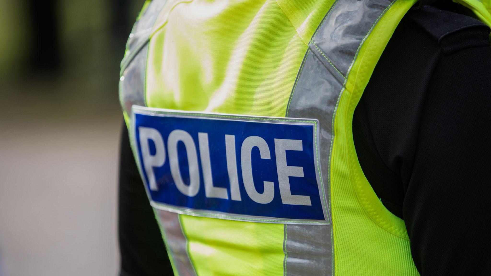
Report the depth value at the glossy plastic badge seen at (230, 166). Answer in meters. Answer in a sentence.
In this image, the depth of the glossy plastic badge seen at (230, 166) is roughly 0.802 m.
